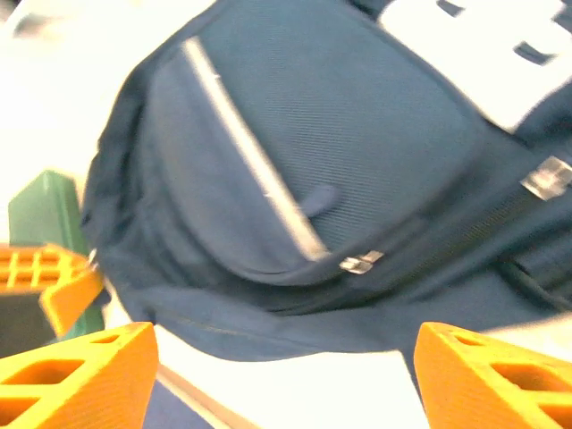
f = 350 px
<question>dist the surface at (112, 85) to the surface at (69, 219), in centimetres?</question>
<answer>roughly 16.6 centimetres</answer>
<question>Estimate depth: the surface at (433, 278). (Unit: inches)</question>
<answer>roughly 7.2 inches</answer>
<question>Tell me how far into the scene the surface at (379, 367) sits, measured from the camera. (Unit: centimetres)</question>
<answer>roughly 19.9 centimetres</answer>
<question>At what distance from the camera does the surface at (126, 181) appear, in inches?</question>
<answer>roughly 11.6 inches</answer>
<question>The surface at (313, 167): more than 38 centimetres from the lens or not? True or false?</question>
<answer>false</answer>
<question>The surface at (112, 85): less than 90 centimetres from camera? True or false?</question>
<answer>true</answer>
